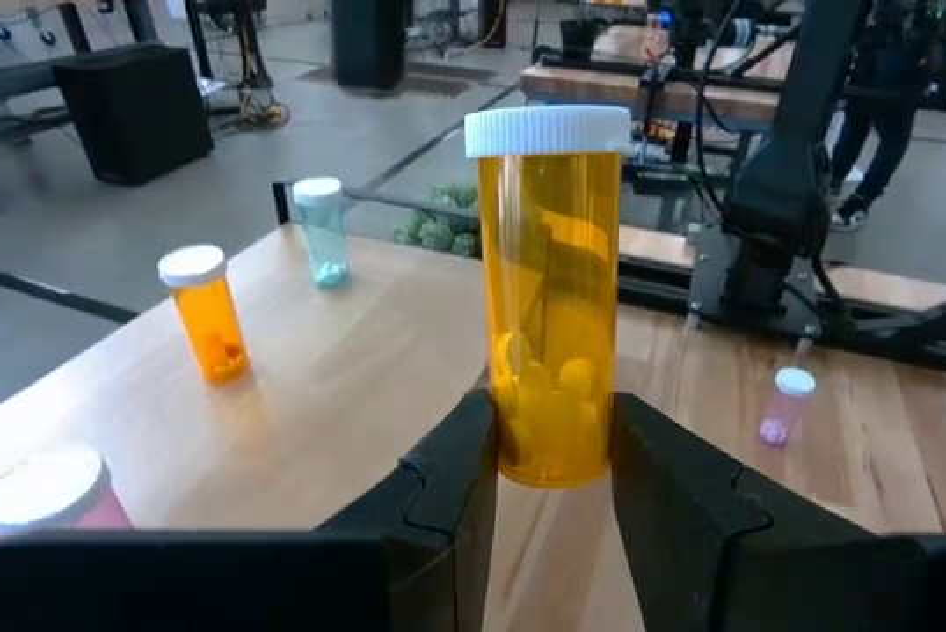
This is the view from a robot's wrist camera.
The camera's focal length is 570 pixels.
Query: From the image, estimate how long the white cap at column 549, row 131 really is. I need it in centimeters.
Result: The overall length of the white cap at column 549, row 131 works out to 2.6 cm.
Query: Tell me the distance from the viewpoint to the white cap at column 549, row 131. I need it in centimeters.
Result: The z-distance from the camera to the white cap at column 549, row 131 is 8.3 cm.
